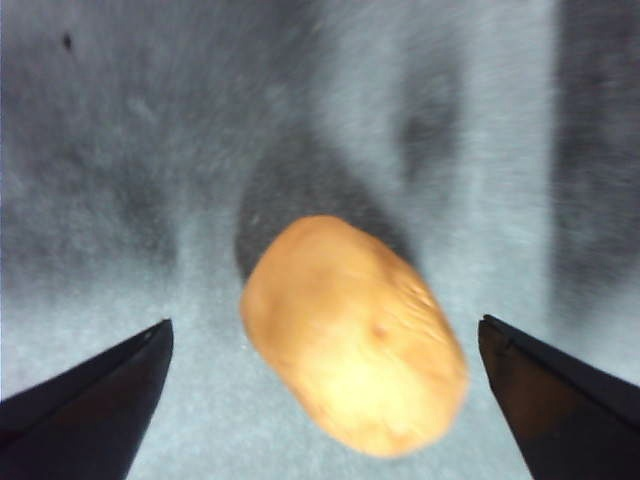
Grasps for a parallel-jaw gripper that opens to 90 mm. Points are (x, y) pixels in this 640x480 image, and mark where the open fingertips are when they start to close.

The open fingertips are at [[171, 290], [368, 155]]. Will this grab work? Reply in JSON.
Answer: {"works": false, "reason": "slips"}

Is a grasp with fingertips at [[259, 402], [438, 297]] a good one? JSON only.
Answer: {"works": true}

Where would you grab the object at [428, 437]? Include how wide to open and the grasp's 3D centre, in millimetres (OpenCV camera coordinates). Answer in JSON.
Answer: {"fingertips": [[254, 402], [423, 252]], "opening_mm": 78, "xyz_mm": [5, 28, 156]}

